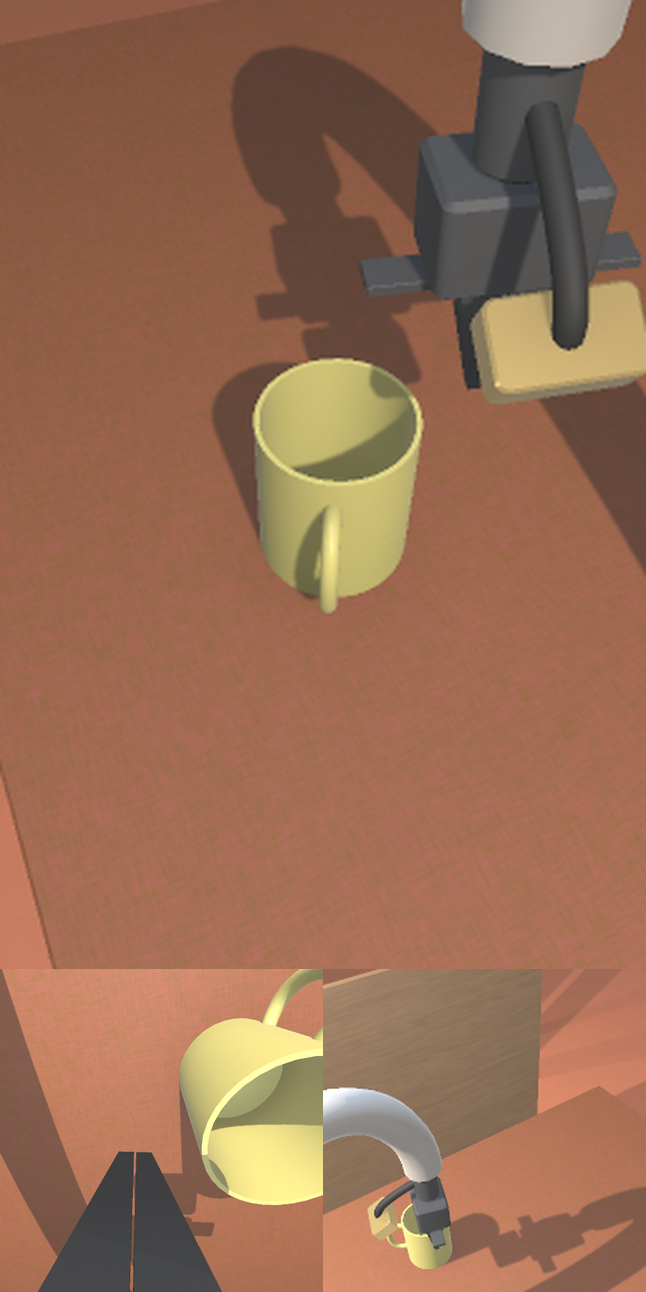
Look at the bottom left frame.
Euclidean distance, fingertips → the mug? Tell me briefly.
Answer: 15cm in a straight line.
